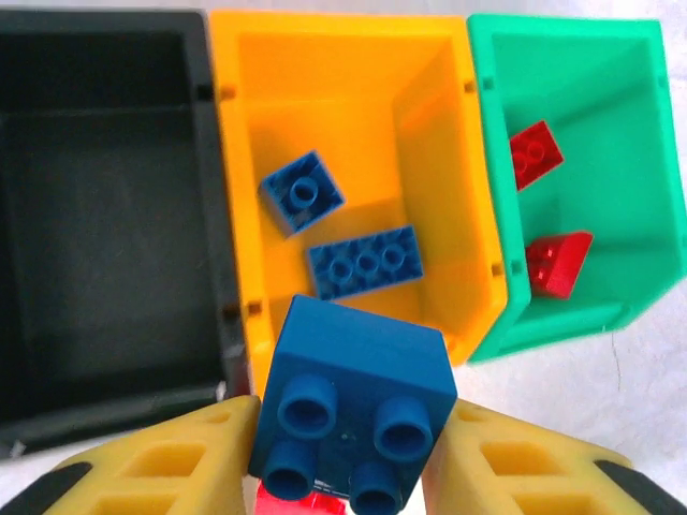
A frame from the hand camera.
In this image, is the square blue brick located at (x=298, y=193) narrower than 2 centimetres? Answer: no
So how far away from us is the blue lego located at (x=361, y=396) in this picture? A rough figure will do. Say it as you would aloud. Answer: seven centimetres
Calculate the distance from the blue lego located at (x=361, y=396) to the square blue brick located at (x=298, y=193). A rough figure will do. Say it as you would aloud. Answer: sixteen centimetres
